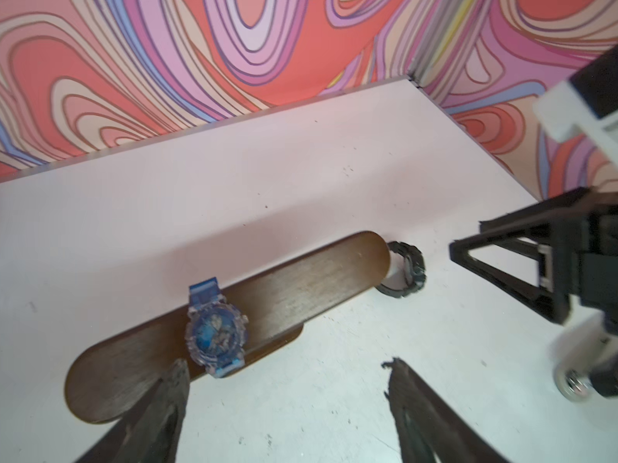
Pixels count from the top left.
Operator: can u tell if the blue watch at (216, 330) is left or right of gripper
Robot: Left
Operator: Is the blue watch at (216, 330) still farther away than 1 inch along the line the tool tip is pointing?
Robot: Yes
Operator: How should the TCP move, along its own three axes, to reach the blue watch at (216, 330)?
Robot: Left by 0.045 m, down by 0.044 m, forward by 0.059 m
